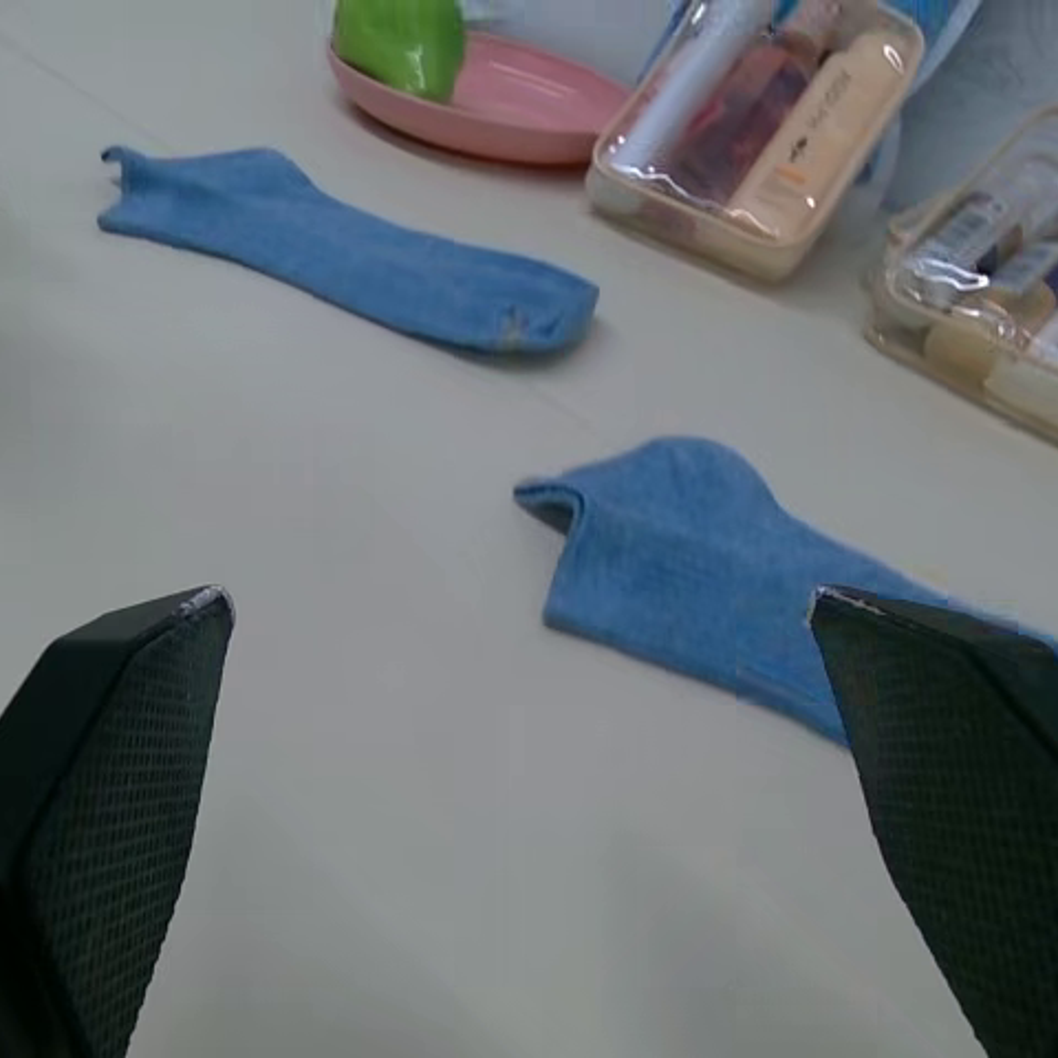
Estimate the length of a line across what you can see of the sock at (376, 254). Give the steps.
Real span ≈ 20.4 cm
Endpoints: (121, 167), (588, 327)
Span in pixels = sqrt((588 - 121)^2 + (327 - 167)^2) = 494 px
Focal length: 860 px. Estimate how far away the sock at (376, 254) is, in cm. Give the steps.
Depth = focal length * real span / span in pixels = 860 * 20.4 / 494 = 35.5 cm
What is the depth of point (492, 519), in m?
0.250
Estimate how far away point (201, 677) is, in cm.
9.3
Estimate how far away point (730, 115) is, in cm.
42.1
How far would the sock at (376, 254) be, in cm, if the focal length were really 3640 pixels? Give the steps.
Depth = focal length * real span / span in pixels = 3640 * 20.4 / 494 = 150.3 cm
